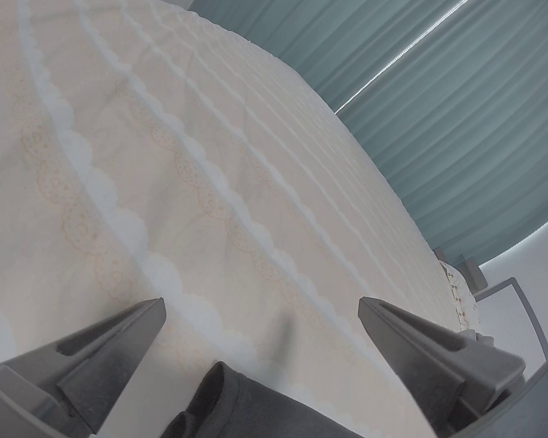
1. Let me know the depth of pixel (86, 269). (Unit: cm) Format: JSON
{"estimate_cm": 7.1}
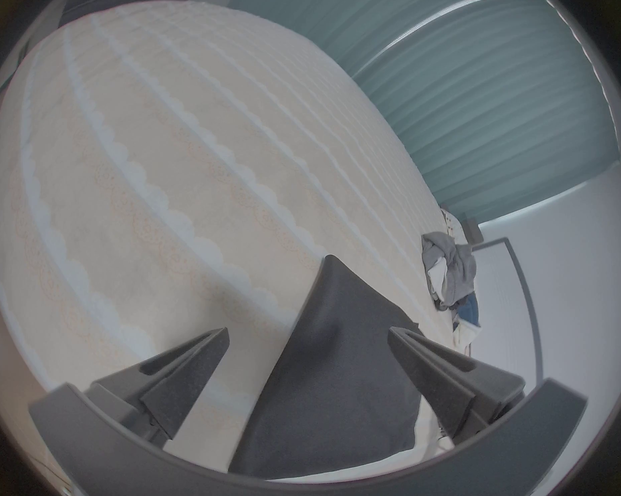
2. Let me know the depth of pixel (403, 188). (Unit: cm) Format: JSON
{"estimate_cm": 49.8}
